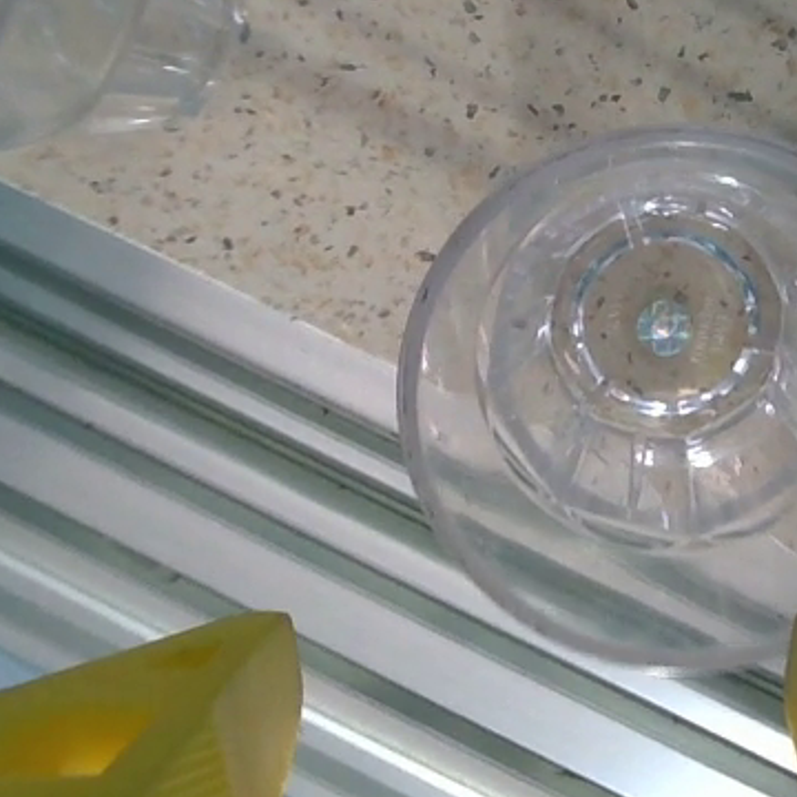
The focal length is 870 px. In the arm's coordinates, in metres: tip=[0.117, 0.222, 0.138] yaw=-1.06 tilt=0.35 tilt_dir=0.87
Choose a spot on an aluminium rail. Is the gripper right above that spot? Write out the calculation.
Aluminium rail: at (85, 459)
Where the gripper would land: (605, 409)
Error right in the image ≈ -0.146 m
Error up in the image ≈ -0.018 m
Image right, in the arm's axes = (cos(yaw), sin(yaw)) = (cos(-1.06), sin(-1.06)) = (0.489, -0.872)
Image up, in the arm's axes = (-sin(yaw), cos(yaw)) = (0.872, 0.489)
Move = error right * image right + error up * image up = -0.146 * (0.489, -0.872) + (-0.018) * (0.872, 0.489) = (-0.087, 0.119) m
New position = tip + move = (0.117, 0.222) + (-0.087, 0.119) = (0.030, 0.341) m
Length of the move = sqrt((-0.087)^2 + 0.119^2) = 0.147 m
Lined up (within 0.02 m)? 0.147 >= 0.02, so no
